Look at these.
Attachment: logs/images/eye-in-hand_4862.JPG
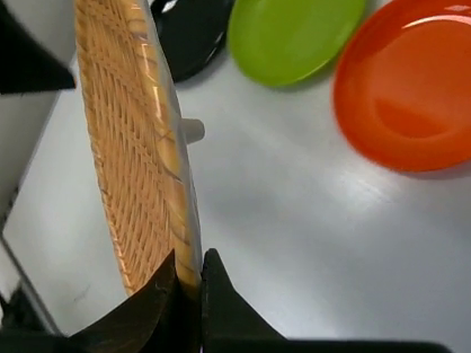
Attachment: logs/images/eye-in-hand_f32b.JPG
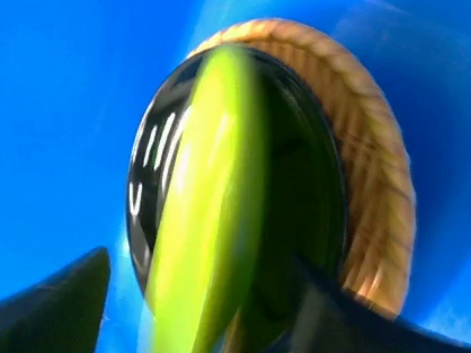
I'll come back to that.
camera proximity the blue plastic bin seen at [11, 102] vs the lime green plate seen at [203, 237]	the lime green plate
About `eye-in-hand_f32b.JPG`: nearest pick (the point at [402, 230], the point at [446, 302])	the point at [402, 230]
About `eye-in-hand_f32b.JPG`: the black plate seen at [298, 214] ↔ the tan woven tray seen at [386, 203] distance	29 mm
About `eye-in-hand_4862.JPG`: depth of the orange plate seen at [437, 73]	354 mm
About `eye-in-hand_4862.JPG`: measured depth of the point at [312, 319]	381 mm
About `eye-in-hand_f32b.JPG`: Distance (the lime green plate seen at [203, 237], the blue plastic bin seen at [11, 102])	171 mm
